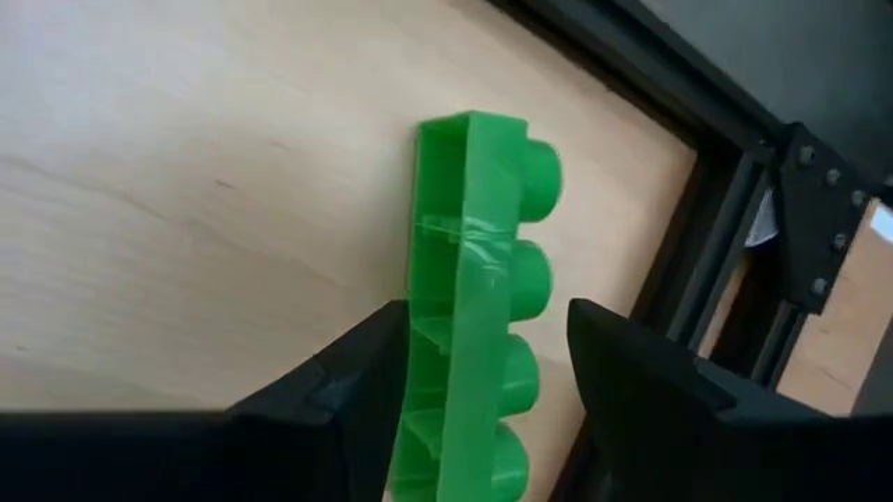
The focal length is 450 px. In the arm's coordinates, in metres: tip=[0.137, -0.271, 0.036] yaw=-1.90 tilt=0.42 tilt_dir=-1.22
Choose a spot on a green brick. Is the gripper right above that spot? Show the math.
Green brick: pixel (475, 307)
Where the gripper would land: (480, 322)
Gap right in the picture ≈ -0.001 m
Gap up in the picture ≈ 0.004 m
Picture right, in the arm's axes = (cos(yaw), sin(yaw)) = (cos(-1.90), sin(-1.90)) = (-0.323, -0.946)
Picture up, in the arm's axes = (-sin(yaw), cos(yaw)) = (0.946, -0.323)
Move = gap right * picture right + gap up * picture up = -0.001 * (-0.323, -0.946) + 0.004 * (0.946, -0.323) = (0.004, 0.000) m
Goal = tip + move = (0.137, -0.271) + (0.004, 0.000) = (0.141, -0.271) m
Distance to move = sqrt(0.004^2 + 0.000^2) = 0.004 m
Lined up (within 0.02 m)? 0.004 < 0.02, so yes
